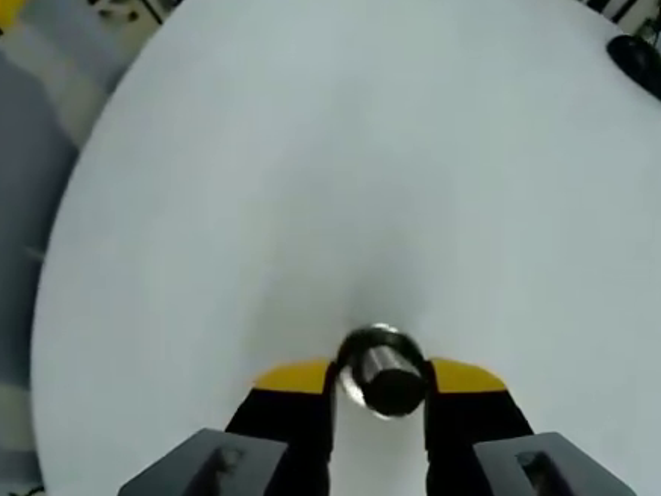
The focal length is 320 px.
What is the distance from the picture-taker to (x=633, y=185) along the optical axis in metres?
0.156

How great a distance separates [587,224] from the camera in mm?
153

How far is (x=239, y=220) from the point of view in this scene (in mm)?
164

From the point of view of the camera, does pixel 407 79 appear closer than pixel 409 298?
No

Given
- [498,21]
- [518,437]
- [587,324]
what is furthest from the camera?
[498,21]

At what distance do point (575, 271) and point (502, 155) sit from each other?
0.275 feet

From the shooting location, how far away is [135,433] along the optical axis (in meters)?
0.144

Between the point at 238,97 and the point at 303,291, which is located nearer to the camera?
the point at 303,291

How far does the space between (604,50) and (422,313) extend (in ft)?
1.029

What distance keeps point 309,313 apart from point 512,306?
10.5 cm

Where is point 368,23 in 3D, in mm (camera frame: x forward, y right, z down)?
(188, 22, -160)

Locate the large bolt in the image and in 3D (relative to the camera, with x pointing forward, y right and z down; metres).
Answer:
(384, 371), at (0.086, 0.015, 0.035)

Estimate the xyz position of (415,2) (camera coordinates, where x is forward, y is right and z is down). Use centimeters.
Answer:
(19.2, 6.1, -19.3)

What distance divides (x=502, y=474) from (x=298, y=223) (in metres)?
0.140

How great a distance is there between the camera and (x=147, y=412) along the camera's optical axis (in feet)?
0.481

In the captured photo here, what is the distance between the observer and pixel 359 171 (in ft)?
0.544

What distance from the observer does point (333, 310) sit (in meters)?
0.153

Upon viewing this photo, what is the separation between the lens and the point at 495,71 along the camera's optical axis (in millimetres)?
176
